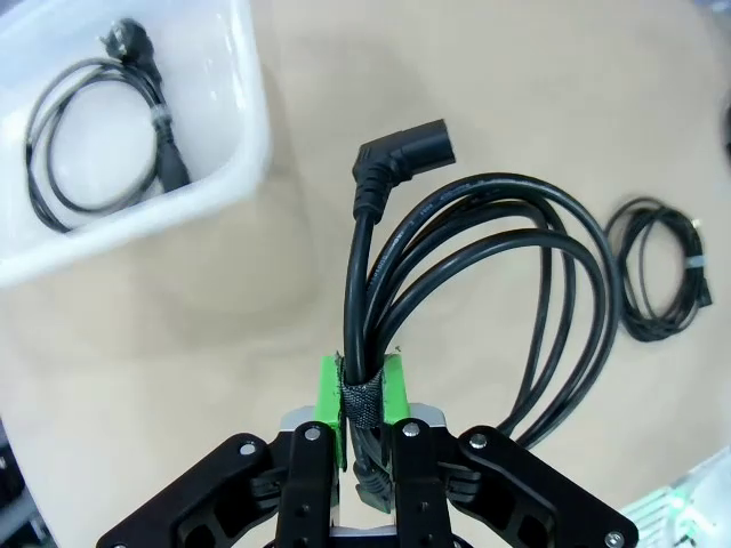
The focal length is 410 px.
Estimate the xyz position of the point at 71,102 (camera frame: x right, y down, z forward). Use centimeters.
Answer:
(-28.1, -17.1, 30.0)

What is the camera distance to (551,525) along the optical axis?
7.4 centimetres

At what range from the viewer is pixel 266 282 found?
1.075 ft

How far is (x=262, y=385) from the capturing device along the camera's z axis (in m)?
0.331

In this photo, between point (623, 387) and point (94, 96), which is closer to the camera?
point (94, 96)

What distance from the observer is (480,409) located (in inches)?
13.51

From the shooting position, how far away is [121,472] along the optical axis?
0.326 m

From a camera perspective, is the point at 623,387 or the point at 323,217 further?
the point at 623,387

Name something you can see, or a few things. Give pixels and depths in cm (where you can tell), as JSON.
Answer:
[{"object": "white bin", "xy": [246, 137], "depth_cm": 31.3}, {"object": "thick black cable", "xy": [503, 241]}]

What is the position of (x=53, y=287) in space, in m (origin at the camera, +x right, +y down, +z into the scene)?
(-0.296, 0.007, 0.315)

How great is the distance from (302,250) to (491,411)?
216 mm

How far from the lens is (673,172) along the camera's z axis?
13.55 inches

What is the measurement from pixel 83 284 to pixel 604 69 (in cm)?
54.8

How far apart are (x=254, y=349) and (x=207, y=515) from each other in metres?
0.253

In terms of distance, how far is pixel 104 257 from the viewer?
12.52 inches

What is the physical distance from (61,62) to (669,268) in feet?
2.092

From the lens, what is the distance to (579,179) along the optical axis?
33.8 cm

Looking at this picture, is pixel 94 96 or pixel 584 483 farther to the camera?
pixel 584 483
